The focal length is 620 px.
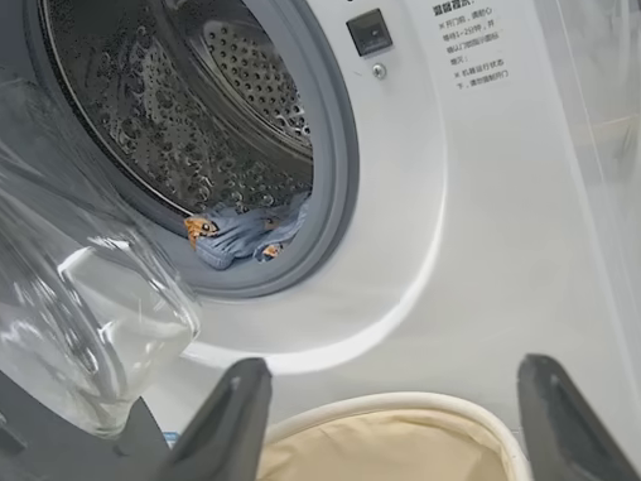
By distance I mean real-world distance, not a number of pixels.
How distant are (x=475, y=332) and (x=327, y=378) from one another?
0.167 metres

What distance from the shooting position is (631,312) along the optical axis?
441 mm

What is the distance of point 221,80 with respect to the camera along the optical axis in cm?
90.5

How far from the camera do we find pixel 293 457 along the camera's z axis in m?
0.575

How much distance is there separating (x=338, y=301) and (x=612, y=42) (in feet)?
1.032

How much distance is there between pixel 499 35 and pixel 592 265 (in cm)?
15.9

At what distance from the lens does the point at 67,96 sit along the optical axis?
2.055 feet

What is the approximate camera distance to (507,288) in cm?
42.5

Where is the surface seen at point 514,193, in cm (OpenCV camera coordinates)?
(11.9, -2.9, 38.0)

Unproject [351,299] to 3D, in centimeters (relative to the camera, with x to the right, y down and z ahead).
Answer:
(2.5, 5.1, 52.7)

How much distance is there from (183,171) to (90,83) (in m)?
0.151

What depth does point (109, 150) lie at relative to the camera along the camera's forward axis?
65.9 cm

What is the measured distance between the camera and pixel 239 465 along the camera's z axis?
0.087m

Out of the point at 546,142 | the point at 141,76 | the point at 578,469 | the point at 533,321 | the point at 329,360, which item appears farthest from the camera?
the point at 141,76

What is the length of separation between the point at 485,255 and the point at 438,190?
5.6 centimetres

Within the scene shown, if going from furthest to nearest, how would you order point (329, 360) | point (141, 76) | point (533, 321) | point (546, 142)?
point (141, 76) > point (329, 360) > point (533, 321) > point (546, 142)

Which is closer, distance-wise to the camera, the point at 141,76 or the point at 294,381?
the point at 294,381

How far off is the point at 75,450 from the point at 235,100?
0.691 m

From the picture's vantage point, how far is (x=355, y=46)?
0.386 metres

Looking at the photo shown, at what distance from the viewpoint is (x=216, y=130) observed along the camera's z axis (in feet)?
2.941

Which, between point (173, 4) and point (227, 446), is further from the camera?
point (173, 4)

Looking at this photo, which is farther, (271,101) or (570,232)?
(271,101)

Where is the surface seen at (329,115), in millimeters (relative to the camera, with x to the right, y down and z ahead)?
(6, -82, 422)
